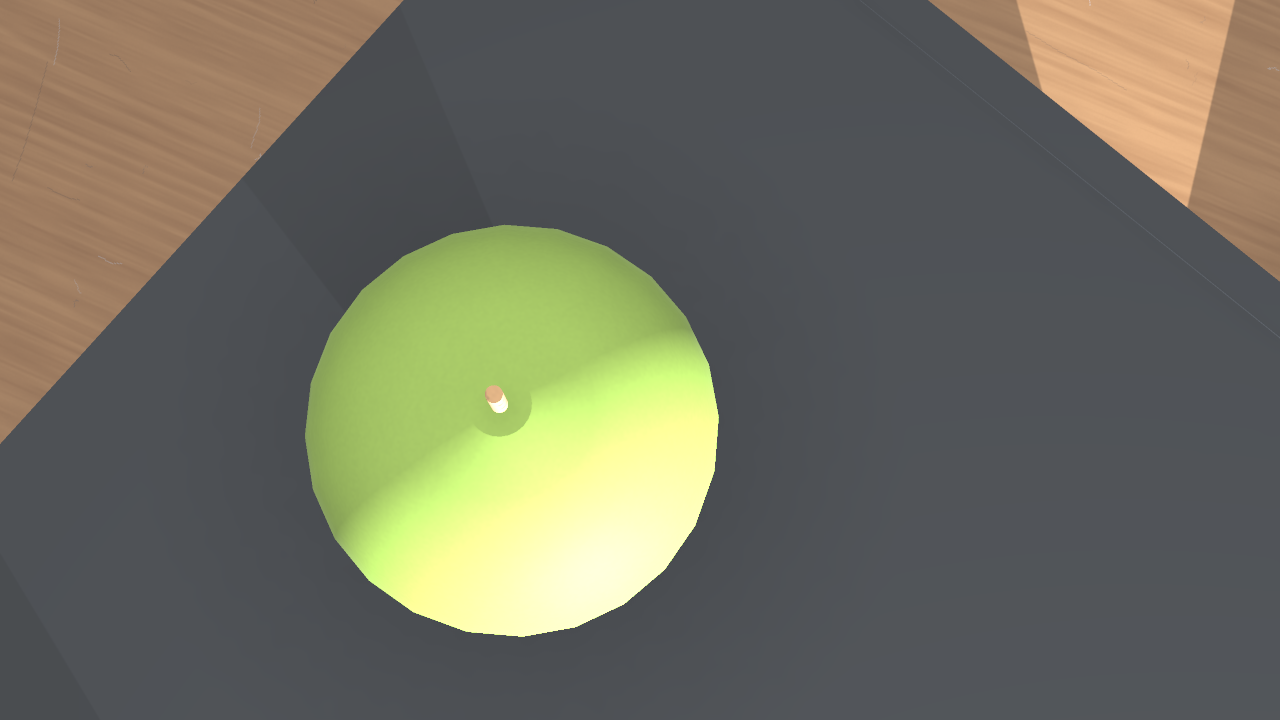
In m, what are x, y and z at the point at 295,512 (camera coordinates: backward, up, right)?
(-0.337, -0.026, -0.059)

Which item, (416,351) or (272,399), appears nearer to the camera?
(416,351)

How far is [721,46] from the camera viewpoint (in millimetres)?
350

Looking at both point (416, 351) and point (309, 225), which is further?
point (309, 225)

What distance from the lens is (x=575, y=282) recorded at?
0.29 meters

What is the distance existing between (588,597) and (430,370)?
42 millimetres

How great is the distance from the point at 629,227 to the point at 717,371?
0.098ft

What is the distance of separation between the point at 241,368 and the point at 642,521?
0.09m

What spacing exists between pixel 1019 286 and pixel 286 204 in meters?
0.13

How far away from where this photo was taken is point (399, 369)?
0.931ft

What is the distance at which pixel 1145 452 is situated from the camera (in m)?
0.34

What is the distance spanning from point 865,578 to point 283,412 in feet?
0.34

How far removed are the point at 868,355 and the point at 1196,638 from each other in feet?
0.24

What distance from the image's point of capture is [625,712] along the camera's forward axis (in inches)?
13.06

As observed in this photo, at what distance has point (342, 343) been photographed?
294 millimetres

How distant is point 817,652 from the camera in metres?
0.33

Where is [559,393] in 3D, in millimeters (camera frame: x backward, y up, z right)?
(-281, -5, -12)

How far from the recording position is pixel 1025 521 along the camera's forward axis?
33.6 centimetres

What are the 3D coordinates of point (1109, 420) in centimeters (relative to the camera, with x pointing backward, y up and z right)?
(-33.9, -1.0, 8.1)

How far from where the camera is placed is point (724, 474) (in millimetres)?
338

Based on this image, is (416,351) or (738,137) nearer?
(416,351)
